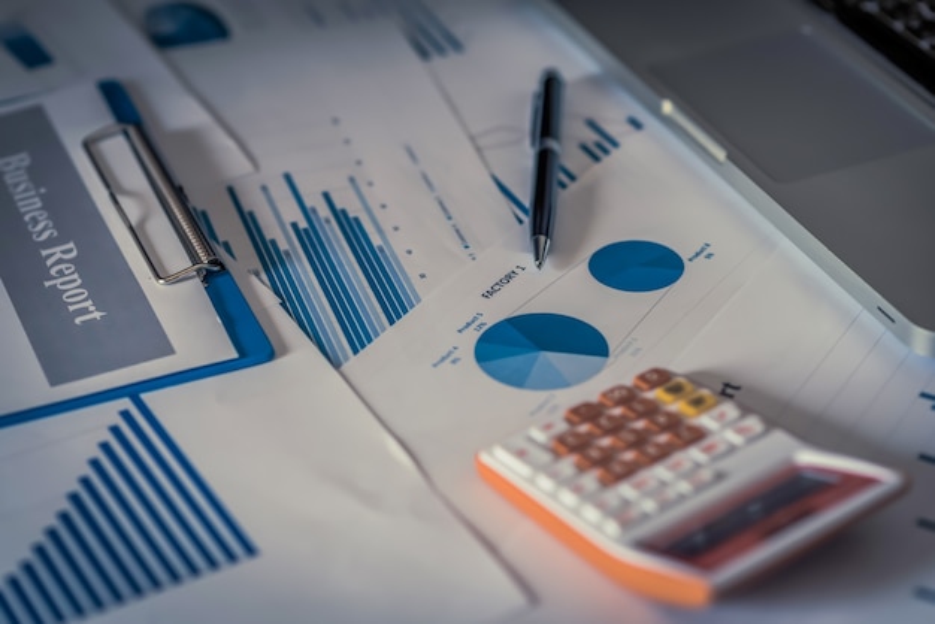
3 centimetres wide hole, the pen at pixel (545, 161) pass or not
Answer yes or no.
yes
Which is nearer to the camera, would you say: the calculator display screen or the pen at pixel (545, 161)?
That would be the calculator display screen.
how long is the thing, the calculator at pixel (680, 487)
I'd put the calculator at pixel (680, 487) at 14.8 centimetres.
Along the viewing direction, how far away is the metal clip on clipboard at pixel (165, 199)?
That's 76.6 centimetres.
